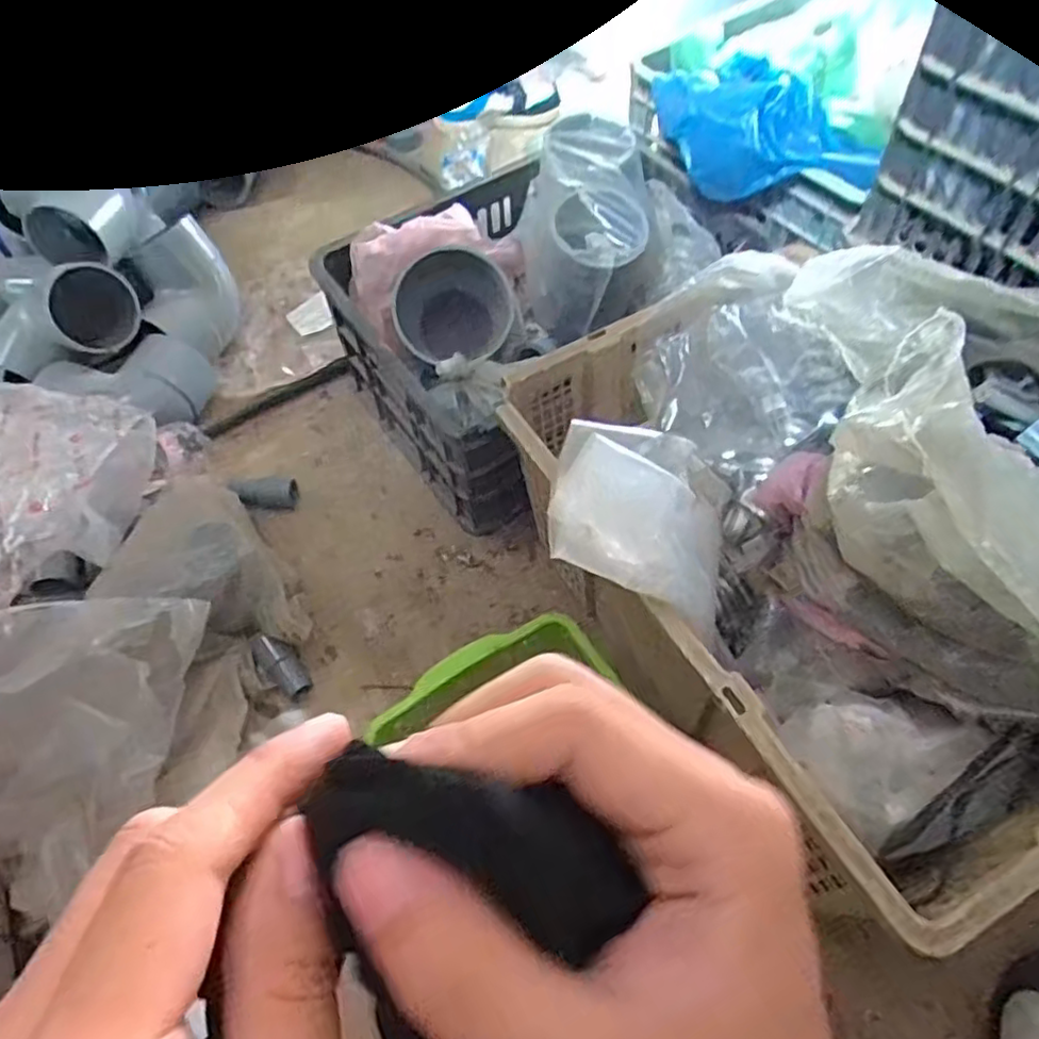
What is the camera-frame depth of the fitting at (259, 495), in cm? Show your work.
Edge pixels: (229, 488), (298, 488)
Real size parallel to the image plane ≈ 8.0 cm
Apparent size = 298 - 229 = 69 px
Focal length ≈ 700 px
Distance from the camera = focal length · real size / apparent size = 700 · 8.0 / 69 = 81.2 cm
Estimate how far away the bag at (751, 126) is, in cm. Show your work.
Edge pixels: (684, 167), (880, 149)
Real size parallel to the image plane ≈ 20.5 cm
Apparent size = √((880 - 684)² + (167 - 149)²) = 197 px
Distance from the camera = focal length · real size / apparent size = 700 · 20.5 / 197 = 72.8 cm
